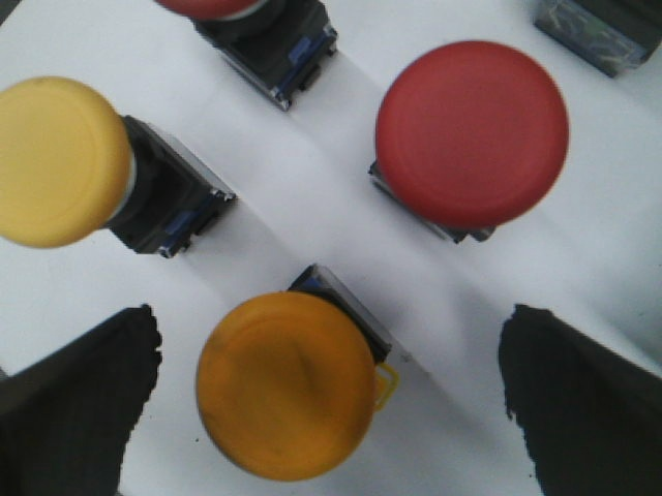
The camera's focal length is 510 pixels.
Q: Compute the depth of the point at (449, 196) in camera coordinates.
A. 192 millimetres
B. 104 millimetres
C. 352 millimetres
D. 57 millimetres
A: B
Q: Compute the depth of the point at (461, 168) in camera coordinates.
A. 173 millimetres
B. 104 millimetres
C. 62 millimetres
A: B
Q: Compute the depth of the point at (155, 202) in camera coordinates.
A. 70 millimetres
B. 139 millimetres
A: B
Q: Compute the depth of the point at (591, 94) in camera coordinates.
A. 279 millimetres
B. 176 millimetres
A: B
